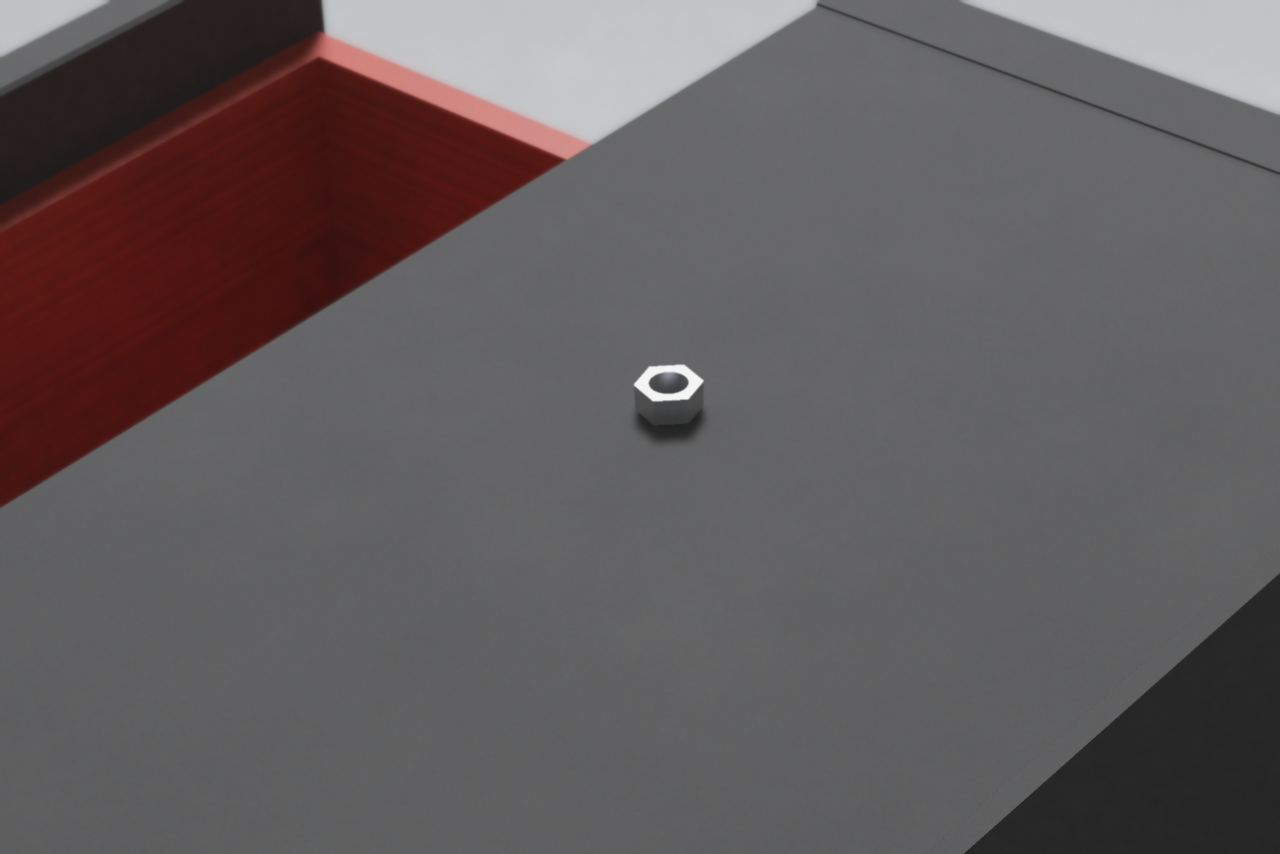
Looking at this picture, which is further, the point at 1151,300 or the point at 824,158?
the point at 824,158

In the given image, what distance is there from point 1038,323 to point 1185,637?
0.086 metres

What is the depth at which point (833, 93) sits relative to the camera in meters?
0.658

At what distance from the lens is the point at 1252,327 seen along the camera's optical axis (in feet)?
1.935

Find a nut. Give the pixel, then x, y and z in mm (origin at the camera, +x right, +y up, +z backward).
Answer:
[669, 395], at (5, 5, -569)

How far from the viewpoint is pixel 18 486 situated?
740mm

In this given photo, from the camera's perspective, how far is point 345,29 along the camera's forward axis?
3.370 metres

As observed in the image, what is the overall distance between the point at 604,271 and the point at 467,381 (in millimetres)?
39

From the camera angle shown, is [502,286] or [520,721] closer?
[520,721]

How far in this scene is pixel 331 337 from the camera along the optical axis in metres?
0.595

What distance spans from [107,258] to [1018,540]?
0.856 feet

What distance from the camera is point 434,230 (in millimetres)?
766

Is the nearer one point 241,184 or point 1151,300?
point 1151,300

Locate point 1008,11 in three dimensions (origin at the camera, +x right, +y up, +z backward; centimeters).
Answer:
(34.8, 39.2, -336.1)

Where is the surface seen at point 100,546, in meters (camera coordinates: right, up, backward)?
(-0.083, -0.018, -0.549)

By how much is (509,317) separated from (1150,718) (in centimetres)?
14.0

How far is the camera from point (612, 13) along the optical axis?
11.091 ft

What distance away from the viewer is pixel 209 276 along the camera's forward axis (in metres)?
0.763
